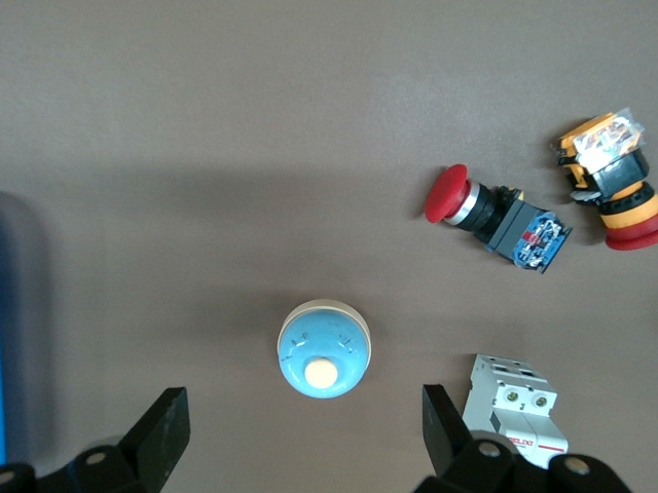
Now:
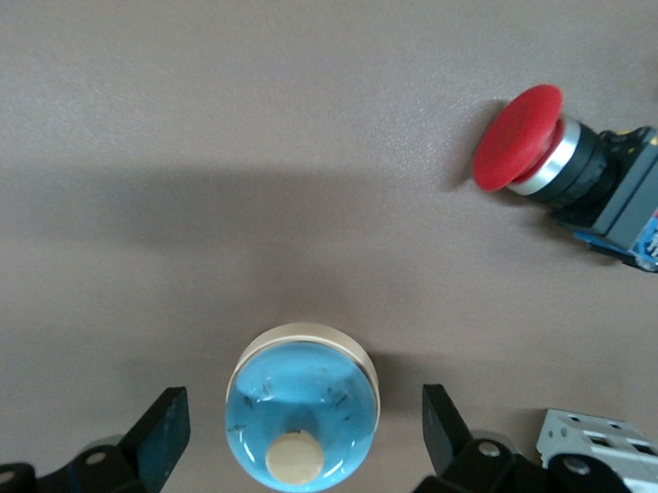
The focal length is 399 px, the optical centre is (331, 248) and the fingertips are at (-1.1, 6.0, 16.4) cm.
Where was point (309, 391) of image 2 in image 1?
[329, 336]
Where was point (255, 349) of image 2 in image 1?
[297, 313]
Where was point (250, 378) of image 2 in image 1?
[294, 329]
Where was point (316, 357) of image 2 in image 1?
[333, 318]
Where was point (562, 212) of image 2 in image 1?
[478, 234]
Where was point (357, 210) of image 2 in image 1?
[357, 230]
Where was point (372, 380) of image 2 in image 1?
[366, 332]
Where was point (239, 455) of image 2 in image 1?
[287, 373]
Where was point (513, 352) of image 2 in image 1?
[453, 317]
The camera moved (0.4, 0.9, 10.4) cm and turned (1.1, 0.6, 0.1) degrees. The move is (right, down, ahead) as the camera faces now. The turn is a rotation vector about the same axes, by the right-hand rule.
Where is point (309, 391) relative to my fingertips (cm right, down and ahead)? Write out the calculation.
In image 1: (329, 336)
Lens distortion: small
Corrected for the turn = (329, 336) rotated by (-1.1, -0.6, -0.1) degrees = (325, 344)
Disparity in y = 344 - 391 = -47 px
Pixels from centre = 344 - 248 = 96 px
Depth = (focal length · move down - pixels from centre · move ahead) / disparity = (399 · 0.9 - 96 · 10.4) / (-47) = (359.1 - 998.4) / (-47) = -639.3 / (-47) = 13.6 cm
Right of the camera = (x - centre x) · depth / focal length = (309 - 331) · 13.6 / 399 = -0.7 cm
Down from the camera = (y - centre y) · depth / focal length = (391 - 248) · 13.6 / 399 = 4.9 cm
Offset = (right, down, depth) - fingertips = (-0.7, 4.9, 13.6) - (-1.1, 6.0, 16.4) = (0.4, -1.1, -2.8) cm
If I closed now, would that point be between the fingertips? maybe
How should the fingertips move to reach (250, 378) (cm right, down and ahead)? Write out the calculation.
In image 1: (294, 329)
Lens distortion: small
Corrected for the turn = (294, 329) rotated by (-1.1, -0.6, -0.1) degrees = (290, 337)
Disparity in y = 337 - 378 = -41 px
Pixels from centre = 337 - 248 = 89 px
Depth = (focal length · move down - pixels from centre · move ahead) / disparity = (399 · 0.9 - 89 · 10.4) / (-41) = (359.1 - 925.6) / (-41) = -566.5 / (-41) = 13.8 cm
Right of the camera = (x - centre x) · depth / focal length = (250 - 331) · 13.8 / 399 = -2.8 cm
Down from the camera = (y - centre y) · depth / focal length = (378 - 248) · 13.8 / 399 = 4.5 cm
Offset = (right, down, depth) - fingertips = (-2.8, 4.5, 13.8) - (-1.1, 6.0, 16.4) = (-1.7, -1.5, -2.6) cm
If I closed now, would that point be between the fingertips? maybe
